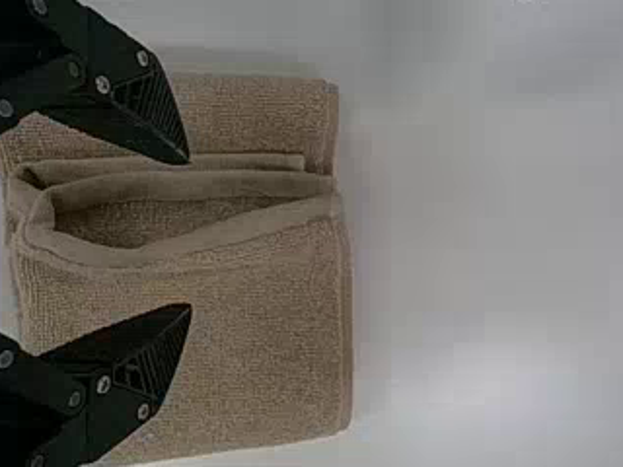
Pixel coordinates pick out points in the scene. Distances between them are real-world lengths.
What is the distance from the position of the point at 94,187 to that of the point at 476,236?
9.69 inches

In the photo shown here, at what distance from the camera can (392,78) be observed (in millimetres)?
271

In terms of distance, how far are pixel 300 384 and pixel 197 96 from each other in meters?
0.176

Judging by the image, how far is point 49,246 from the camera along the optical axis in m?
0.215

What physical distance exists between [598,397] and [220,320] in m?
0.331

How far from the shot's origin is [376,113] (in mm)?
274

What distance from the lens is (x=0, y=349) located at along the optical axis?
10.6cm

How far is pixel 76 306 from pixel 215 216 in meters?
0.086

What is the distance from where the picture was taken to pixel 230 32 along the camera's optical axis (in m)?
0.252

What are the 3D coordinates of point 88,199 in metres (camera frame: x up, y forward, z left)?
(0.018, 0.229, 0.116)

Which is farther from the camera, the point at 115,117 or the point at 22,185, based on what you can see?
the point at 22,185

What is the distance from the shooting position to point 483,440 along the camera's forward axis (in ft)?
1.108

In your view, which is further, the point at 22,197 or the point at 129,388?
the point at 22,197

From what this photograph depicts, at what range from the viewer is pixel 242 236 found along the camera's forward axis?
235mm

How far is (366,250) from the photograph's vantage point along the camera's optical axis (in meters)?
0.292

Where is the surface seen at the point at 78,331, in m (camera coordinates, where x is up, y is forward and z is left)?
(-0.053, 0.236, 0.124)

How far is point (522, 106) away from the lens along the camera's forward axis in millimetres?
287

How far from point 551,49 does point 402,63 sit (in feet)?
0.368

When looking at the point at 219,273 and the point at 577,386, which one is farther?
the point at 577,386

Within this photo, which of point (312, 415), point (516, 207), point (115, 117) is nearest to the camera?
point (115, 117)

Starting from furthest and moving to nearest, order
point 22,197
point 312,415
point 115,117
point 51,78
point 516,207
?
point 516,207 > point 312,415 > point 22,197 > point 115,117 > point 51,78

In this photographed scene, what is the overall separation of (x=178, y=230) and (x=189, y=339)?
6.3 centimetres

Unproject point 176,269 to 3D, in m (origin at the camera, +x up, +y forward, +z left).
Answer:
(-0.020, 0.235, 0.073)
